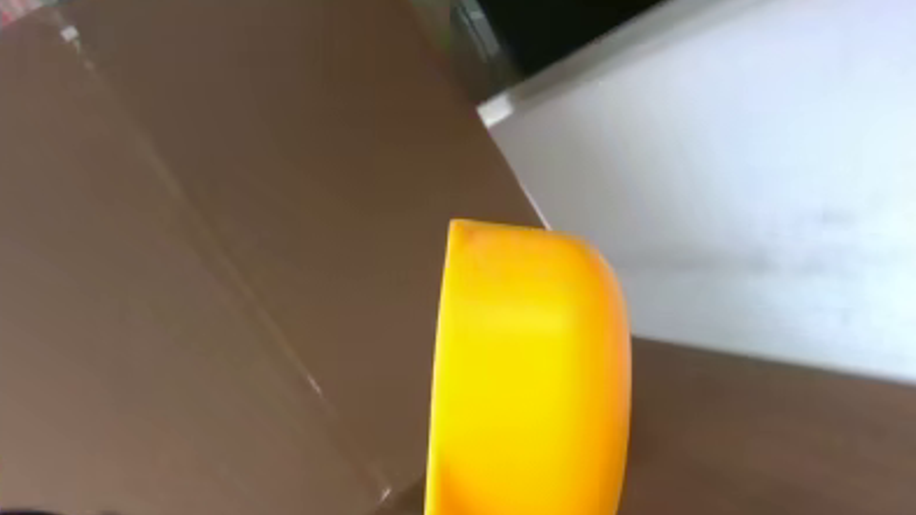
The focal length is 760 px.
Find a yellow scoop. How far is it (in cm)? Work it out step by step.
Pixel: (530, 408)
Edge pixels: (432, 403), (627, 416)
Span in the image = √((627 − 432)² + (416 − 403)²) = 195 px
True span ≈ 2.6 cm
Distance from the camera = focal length × true span / span in the image = 760 × 2.6 / 195 = 10.1 cm
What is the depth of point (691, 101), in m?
0.682
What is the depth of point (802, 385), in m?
0.750
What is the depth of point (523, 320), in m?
0.096
